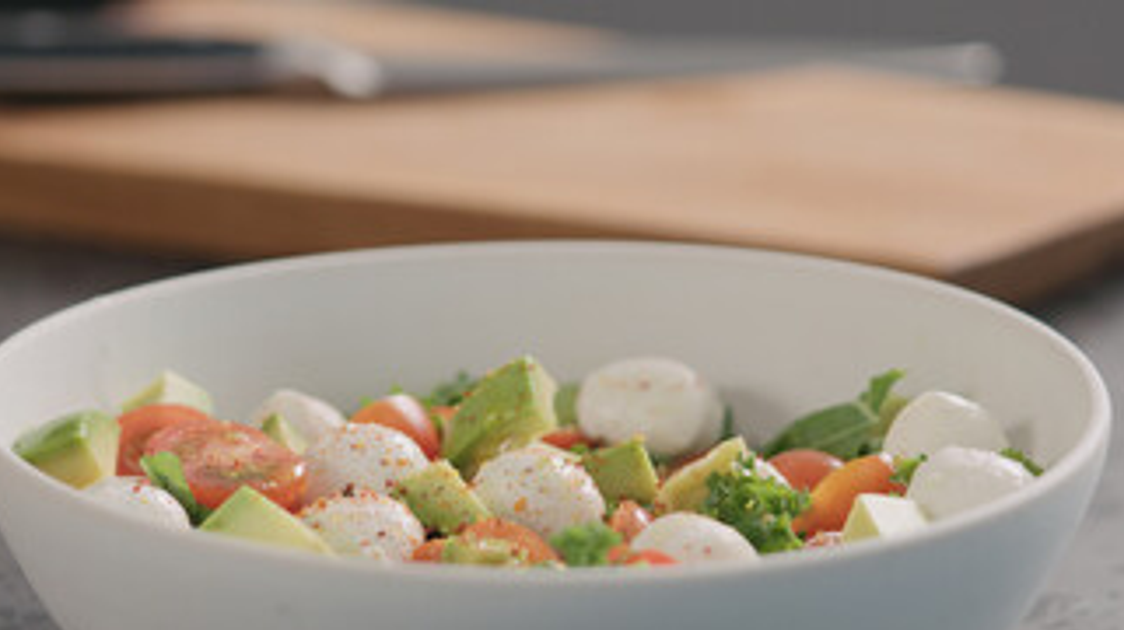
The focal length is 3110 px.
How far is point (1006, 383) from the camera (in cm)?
65.5
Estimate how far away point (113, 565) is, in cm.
54.1
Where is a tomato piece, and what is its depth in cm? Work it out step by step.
Location: (232, 463)
Edge pixels: (152, 439), (306, 481)
Span in the image = √((306 - 152)² + (481 - 439)²) = 160 px
True span ≈ 3.2 cm
Distance = focal length × true span / span in the image = 3110 × 3.2 / 160 = 62.2 cm
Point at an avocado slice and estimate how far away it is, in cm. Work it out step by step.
Location: (264, 523)
Edge pixels: (218, 509), (327, 544)
Span in the image = √((327 - 218)² + (544 - 509)²) = 114 px
True span ≈ 2.1 cm
Distance = focal length × true span / span in the image = 3110 × 2.1 / 114 = 57.3 cm
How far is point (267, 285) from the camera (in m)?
0.70
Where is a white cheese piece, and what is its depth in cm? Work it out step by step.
Location: (649, 407)
Edge pixels: (579, 393), (719, 418)
Span in the image = √((719 - 579)² + (418 - 393)²) = 142 px
True span ≈ 3.1 cm
Distance = focal length × true span / span in the image = 3110 × 3.1 / 142 = 67.9 cm
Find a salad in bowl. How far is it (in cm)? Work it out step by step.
Location: (533, 470)
Edge pixels: (15, 449), (1038, 470)
Span in the image = √((1038 - 15)² + (470 - 449)²) = 1023 px
True span ≈ 20.5 cm
Distance = focal length × true span / span in the image = 3110 × 20.5 / 1023 = 62.3 cm
